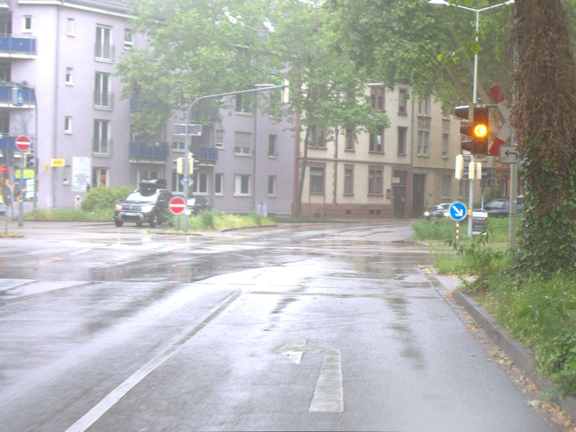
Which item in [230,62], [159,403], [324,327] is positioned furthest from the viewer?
[230,62]

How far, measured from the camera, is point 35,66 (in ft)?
226

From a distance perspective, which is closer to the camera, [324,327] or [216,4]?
[324,327]

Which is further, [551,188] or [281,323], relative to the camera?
[551,188]

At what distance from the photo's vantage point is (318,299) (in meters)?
18.3

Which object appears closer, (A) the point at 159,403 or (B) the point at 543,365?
(A) the point at 159,403

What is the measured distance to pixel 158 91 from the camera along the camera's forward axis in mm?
67182

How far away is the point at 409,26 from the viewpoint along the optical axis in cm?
4849

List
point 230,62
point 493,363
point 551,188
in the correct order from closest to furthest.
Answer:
point 493,363, point 551,188, point 230,62

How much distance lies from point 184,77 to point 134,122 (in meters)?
7.24

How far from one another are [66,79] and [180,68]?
660 centimetres

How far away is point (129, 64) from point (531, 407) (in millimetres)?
59871

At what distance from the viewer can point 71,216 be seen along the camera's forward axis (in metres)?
61.0

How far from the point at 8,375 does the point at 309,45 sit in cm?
6974

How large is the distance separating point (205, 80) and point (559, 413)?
58489 mm

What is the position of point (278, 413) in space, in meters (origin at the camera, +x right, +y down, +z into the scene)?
(-0.07, 1.40, 8.80)

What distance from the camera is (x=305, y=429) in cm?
831

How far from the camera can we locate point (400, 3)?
174 feet

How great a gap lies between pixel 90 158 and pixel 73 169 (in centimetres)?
140

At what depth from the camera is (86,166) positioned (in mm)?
70550

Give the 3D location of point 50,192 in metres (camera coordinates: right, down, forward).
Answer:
(-13.27, -1.29, 68.98)

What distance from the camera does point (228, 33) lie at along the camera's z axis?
68.1 meters

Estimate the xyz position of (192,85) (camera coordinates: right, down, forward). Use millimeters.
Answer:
(-5153, -7035, 66852)
